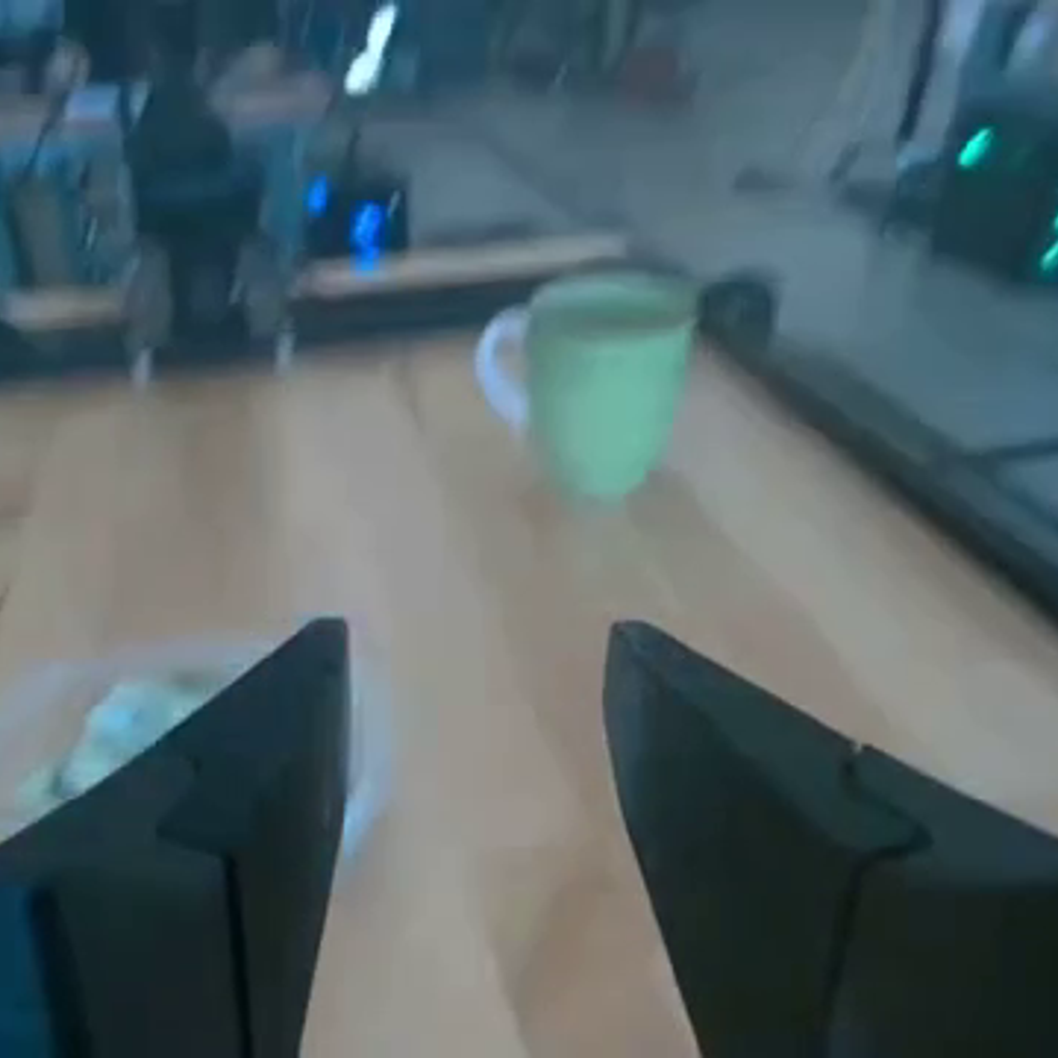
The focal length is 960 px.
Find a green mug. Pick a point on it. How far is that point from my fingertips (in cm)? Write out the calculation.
Where the fingertips would meet: pixel (481, 690), depth ≈ 10.9 cm
Green mug: pixel (603, 324), depth ≈ 48.6 cm
Forward = object depth − fingertip depth = 48.6 − 10.9 = 37.7 cm
Right of the fingertips ≈ 9.9 cm
Down from the fingertips ≈ -12.2 cm
Distance = √(forward² + right² + down²) = √(37.7² + 9.9² + (-12.2)²) = 40.8 cm
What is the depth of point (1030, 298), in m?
3.03
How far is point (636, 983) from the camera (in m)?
0.29
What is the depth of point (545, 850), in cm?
33.8
